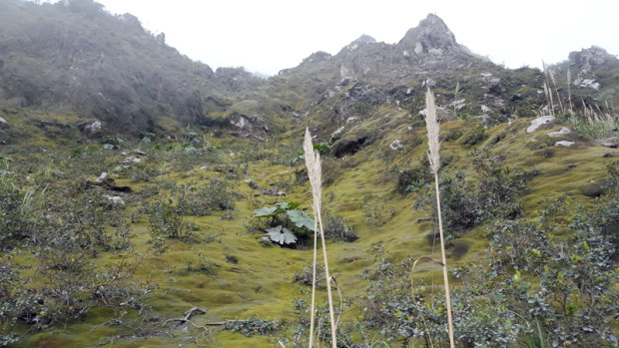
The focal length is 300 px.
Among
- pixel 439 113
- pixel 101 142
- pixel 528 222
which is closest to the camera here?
pixel 528 222

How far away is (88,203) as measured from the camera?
718 centimetres

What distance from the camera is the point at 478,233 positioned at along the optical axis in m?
5.91

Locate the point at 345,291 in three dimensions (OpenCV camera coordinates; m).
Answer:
(0.64, 2.06, 5.25)

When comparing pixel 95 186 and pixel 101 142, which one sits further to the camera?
pixel 101 142

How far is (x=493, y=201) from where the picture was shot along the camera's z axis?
19.3 ft

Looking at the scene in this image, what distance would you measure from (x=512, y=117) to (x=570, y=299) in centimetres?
1790

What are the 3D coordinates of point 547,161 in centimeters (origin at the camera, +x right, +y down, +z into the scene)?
(576, -31, 727)

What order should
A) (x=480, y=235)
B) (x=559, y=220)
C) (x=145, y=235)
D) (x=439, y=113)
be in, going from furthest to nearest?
(x=439, y=113), (x=145, y=235), (x=480, y=235), (x=559, y=220)

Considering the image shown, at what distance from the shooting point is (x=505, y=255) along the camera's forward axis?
396 cm

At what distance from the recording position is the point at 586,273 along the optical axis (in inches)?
97.7

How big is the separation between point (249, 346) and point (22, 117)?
34059 millimetres

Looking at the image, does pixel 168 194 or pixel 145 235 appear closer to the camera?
pixel 145 235

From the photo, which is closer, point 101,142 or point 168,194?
point 168,194

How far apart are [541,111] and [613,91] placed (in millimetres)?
25815

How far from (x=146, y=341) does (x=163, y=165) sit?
14.7 meters

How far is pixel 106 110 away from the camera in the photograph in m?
33.8

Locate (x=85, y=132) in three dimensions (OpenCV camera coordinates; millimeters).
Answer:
(-21485, -4019, 28797)

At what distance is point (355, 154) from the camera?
701 inches

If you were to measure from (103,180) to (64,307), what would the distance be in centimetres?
905

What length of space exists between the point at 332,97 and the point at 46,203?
42.0 m

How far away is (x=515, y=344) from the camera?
2365 mm

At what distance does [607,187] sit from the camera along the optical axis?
4.86 meters
